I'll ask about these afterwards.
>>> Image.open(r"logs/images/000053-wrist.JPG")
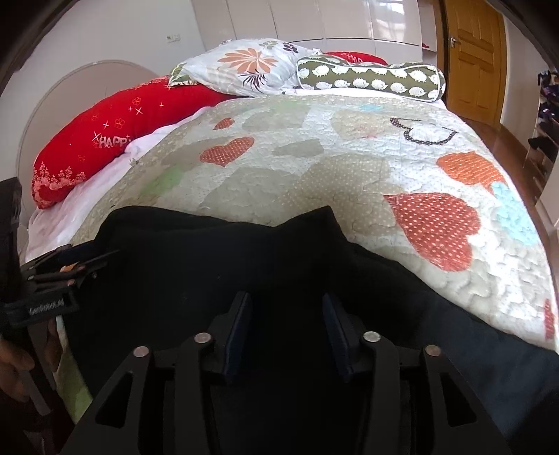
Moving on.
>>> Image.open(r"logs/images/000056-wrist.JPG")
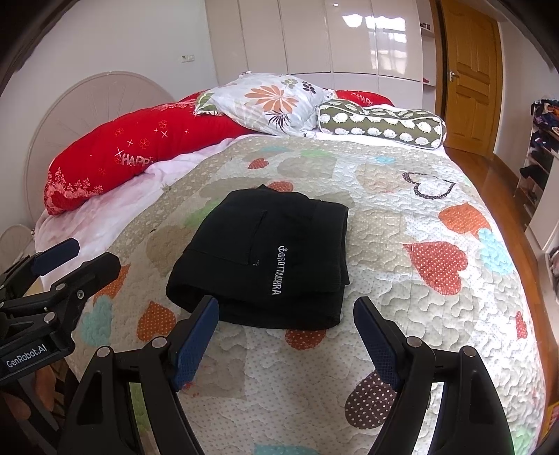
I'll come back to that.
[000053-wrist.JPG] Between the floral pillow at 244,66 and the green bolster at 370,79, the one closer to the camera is the green bolster.
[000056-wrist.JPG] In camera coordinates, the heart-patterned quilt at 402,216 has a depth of 0.282 metres.
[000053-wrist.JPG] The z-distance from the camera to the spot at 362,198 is 0.179 metres.
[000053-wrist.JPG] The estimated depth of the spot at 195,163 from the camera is 0.299 metres.
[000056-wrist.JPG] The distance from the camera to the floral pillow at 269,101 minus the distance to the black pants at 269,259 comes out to 0.380 metres.
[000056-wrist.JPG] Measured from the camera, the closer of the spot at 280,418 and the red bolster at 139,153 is the spot at 280,418.
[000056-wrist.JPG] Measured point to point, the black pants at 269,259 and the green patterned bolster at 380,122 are 0.549 metres apart.
